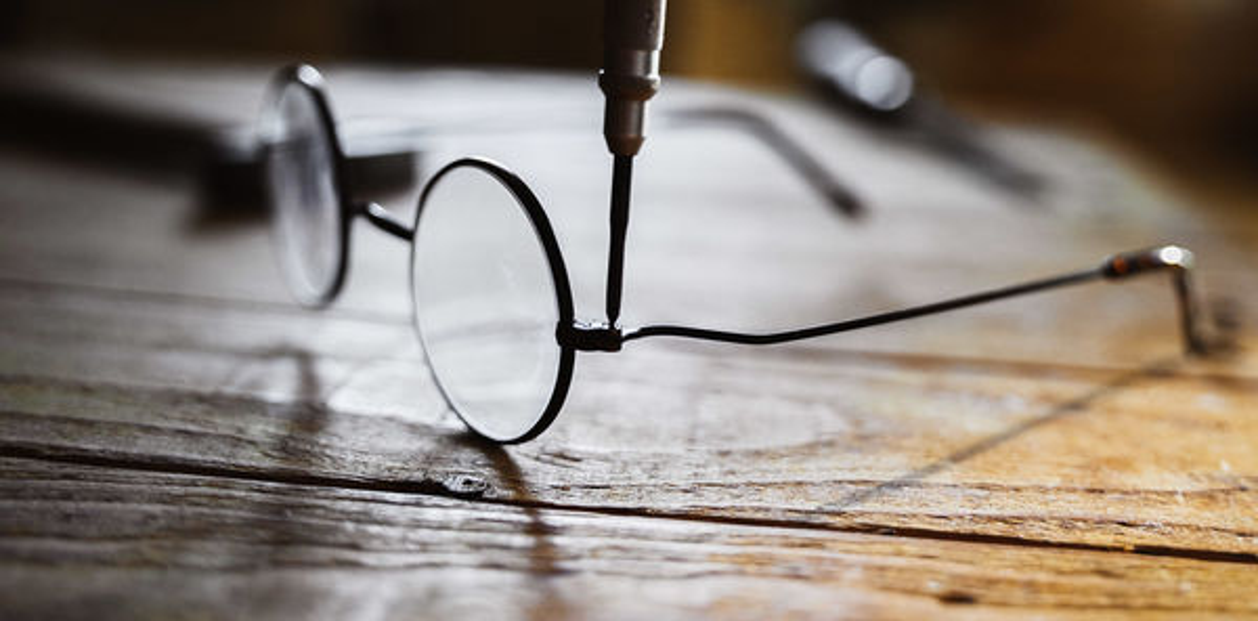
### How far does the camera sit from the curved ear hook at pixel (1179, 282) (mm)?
287 mm.

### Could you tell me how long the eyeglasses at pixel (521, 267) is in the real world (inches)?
Somewhere around 5.4 in.

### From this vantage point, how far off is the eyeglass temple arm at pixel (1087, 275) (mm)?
Approximately 273 mm.

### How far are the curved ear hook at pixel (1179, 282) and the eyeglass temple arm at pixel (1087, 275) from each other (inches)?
It's about 1.0 in.

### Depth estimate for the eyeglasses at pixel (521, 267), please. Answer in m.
About 0.235 m.

